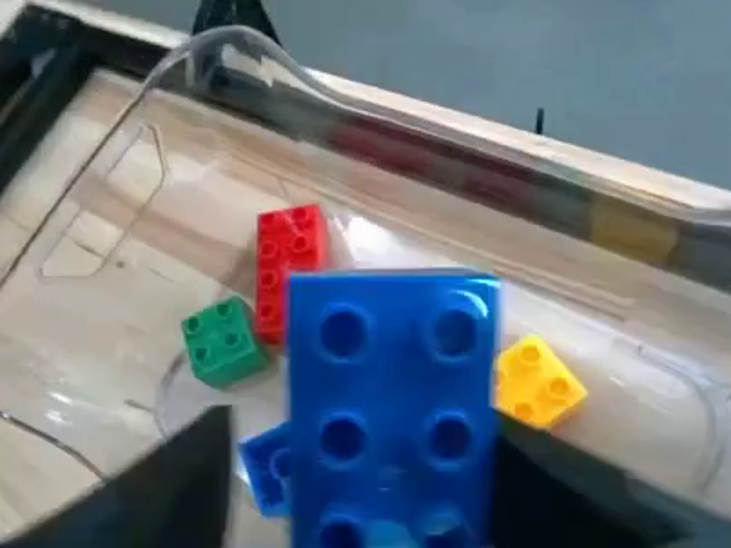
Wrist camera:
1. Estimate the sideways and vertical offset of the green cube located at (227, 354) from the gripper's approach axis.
The sideways and vertical offset from the gripper's axis to the green cube located at (227, 354) is 0.046 m to the left and 0.055 m down.
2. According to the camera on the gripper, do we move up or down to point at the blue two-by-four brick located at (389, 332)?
In the camera picture, the jaws need to travel toward the blue two-by-four brick located at (389, 332) by going up.
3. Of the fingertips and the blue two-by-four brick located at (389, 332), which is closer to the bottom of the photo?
The fingertips are closer to the bottom edge than the blue two-by-four brick located at (389, 332).
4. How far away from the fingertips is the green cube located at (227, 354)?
Measured from the fingertips, the green cube located at (227, 354) is 0.178 m away.
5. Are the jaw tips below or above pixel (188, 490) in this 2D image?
The jaw tips appear above pixel (188, 490) in the 2D image.
